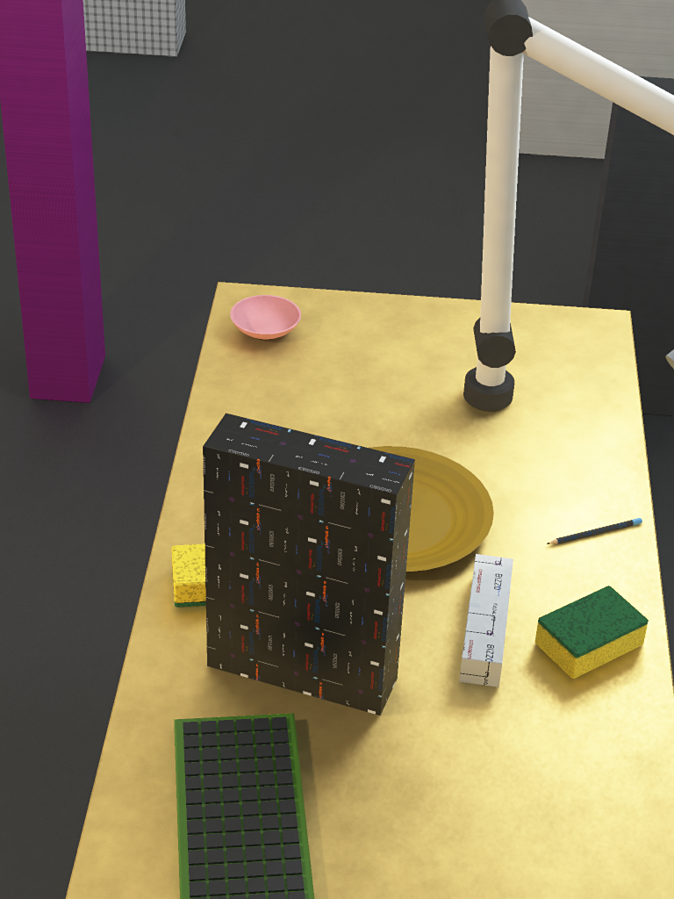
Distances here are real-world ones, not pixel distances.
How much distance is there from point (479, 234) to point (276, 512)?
8.213 feet

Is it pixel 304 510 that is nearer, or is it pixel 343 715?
pixel 304 510

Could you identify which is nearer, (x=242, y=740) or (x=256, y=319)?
(x=242, y=740)

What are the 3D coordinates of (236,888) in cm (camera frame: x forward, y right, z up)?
(161.3, -9.8, -42.6)

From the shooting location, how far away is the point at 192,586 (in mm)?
1925

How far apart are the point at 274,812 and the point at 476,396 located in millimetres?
761

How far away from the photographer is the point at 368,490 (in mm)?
1634

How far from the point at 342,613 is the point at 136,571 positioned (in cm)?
139.3

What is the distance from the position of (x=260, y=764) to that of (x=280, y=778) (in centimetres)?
2.8

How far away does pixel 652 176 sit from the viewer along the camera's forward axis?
317.9 centimetres

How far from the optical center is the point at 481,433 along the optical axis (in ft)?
7.309

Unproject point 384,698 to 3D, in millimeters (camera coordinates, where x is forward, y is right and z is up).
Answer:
(1819, 52, -273)

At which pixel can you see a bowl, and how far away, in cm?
(265, 316), 242.5 cm

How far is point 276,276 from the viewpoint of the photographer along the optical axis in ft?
12.825

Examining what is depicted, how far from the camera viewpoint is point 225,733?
176.9cm

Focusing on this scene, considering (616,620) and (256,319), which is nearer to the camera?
(616,620)

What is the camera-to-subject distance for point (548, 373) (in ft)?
7.685

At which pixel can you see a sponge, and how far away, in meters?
[591,631], 1.878 meters

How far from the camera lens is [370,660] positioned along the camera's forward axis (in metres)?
1.773
